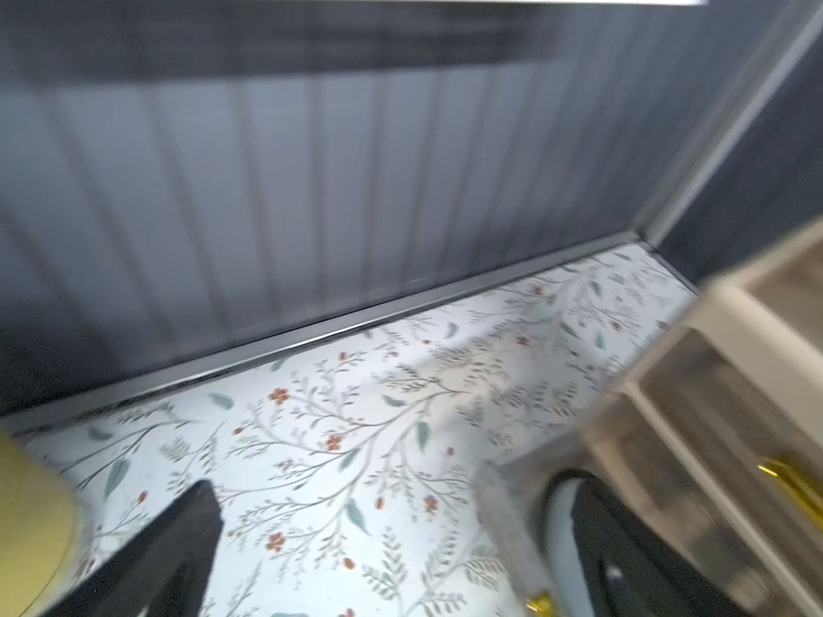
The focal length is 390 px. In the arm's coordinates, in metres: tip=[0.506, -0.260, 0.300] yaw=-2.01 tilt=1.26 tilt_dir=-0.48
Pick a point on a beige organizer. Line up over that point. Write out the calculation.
Beige organizer: at (782, 389)
Where the gripper would land: below the picture
Error right in the picture ≈ 0.192 m
Error up in the picture ≈ 0.062 m
Picture right, in the arm's axes = (cos(yaw), sin(yaw)) = (cos(-2.01), sin(-2.01)) = (-0.425, -0.905)
Picture up, in the arm's axes = (-sin(yaw), cos(yaw)) = (0.905, -0.425)
Move = error right × picture right + error up × picture up = 0.192 × (-0.425, -0.905) + 0.062 × (0.905, -0.425) = (-0.025, -0.200) m
New position = tip + move = (0.506, -0.260) + (-0.025, -0.200) = (0.481, -0.460) m
Length of the move = √((-0.025)² + (-0.200)²) = 0.202 m
Already lined up (within 0.02 m)? 0.202 ≥ 0.02, so no
